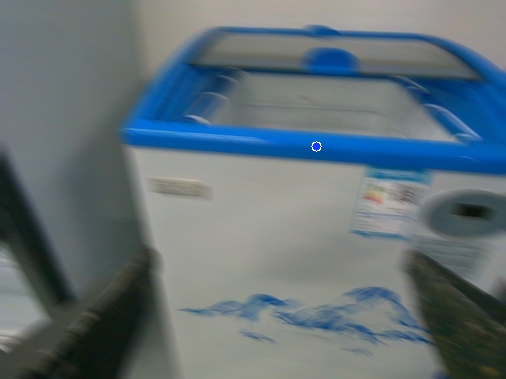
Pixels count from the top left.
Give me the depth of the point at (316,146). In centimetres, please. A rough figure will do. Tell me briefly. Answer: It's roughly 36 centimetres from the lens.
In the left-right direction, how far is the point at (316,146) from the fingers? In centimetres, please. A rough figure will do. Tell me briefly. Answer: Around 6 centimetres to the right.
